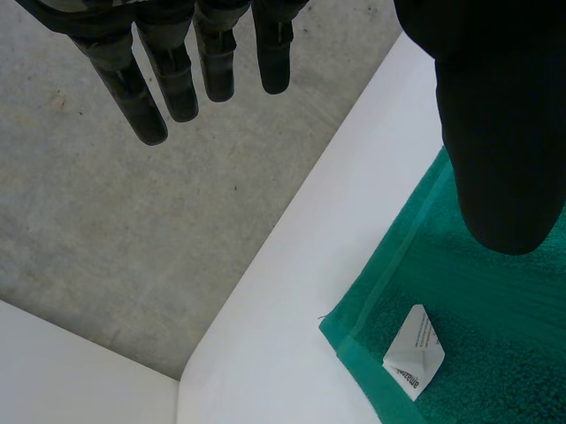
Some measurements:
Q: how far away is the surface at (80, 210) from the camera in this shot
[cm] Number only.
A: 57.4
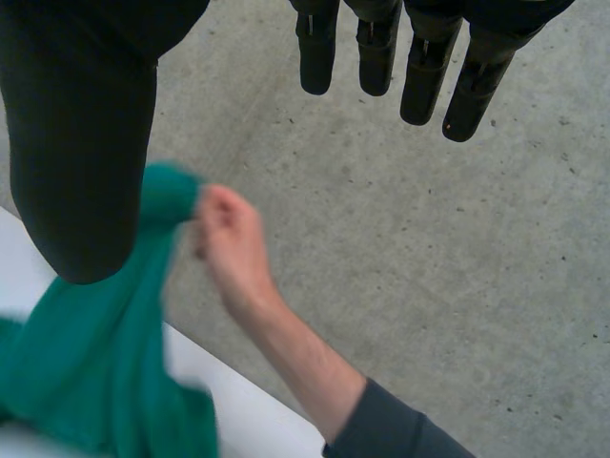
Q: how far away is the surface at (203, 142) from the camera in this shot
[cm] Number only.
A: 67.6
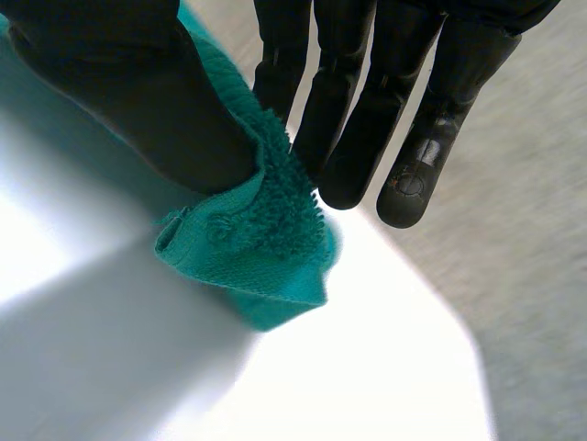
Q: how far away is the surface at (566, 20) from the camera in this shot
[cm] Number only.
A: 49.5
